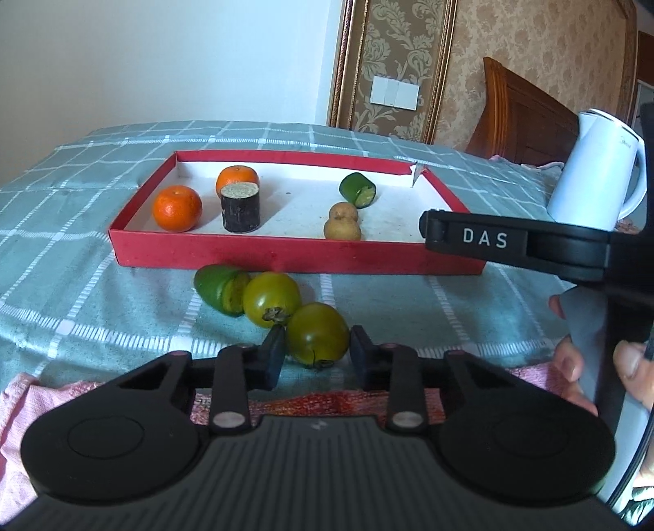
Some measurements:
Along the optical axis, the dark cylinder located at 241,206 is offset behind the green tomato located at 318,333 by 94 mm.
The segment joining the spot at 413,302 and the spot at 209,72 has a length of 848 mm.
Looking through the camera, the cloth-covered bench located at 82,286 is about 180 mm away.
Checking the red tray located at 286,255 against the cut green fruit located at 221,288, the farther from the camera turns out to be the red tray.
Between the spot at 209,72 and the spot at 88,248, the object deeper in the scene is the spot at 209,72.
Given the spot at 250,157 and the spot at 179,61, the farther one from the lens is the spot at 179,61.
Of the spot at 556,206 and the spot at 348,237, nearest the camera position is the spot at 348,237.
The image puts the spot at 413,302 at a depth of 217 mm.
